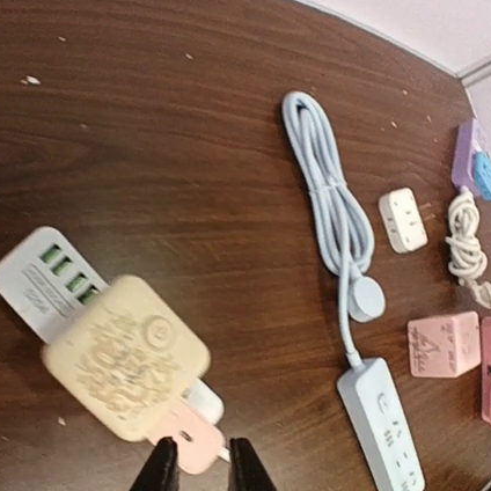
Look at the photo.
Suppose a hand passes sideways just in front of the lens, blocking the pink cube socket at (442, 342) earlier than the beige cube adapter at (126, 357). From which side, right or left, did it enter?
right
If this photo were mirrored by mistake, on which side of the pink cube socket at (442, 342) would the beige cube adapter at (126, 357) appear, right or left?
right
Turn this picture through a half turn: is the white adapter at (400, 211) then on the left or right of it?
left
